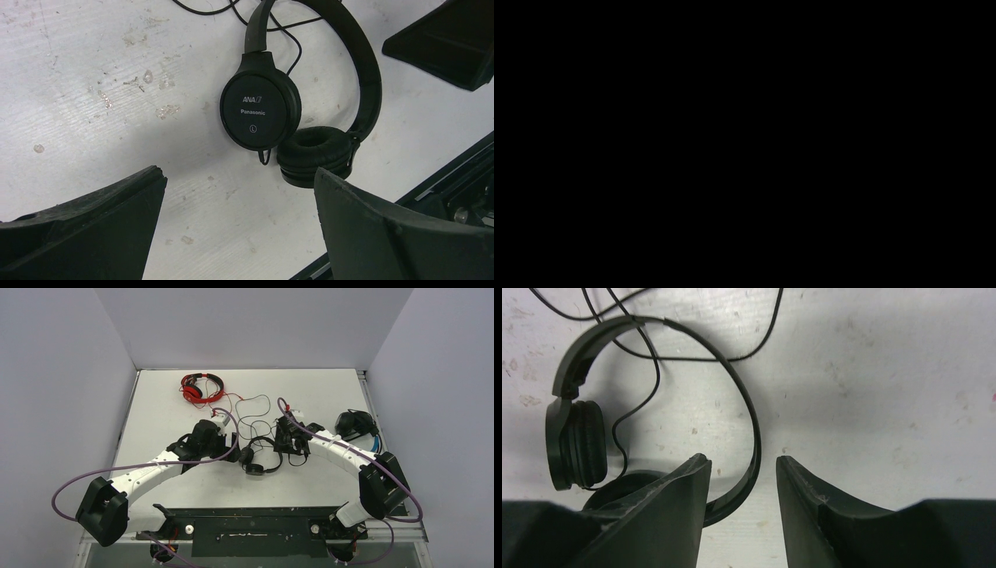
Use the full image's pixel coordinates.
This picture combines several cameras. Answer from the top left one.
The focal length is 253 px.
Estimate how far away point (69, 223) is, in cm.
7.2
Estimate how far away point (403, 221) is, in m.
0.07
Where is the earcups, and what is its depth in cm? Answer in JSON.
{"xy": [259, 105], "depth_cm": 19.8}
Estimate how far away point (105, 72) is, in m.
0.20
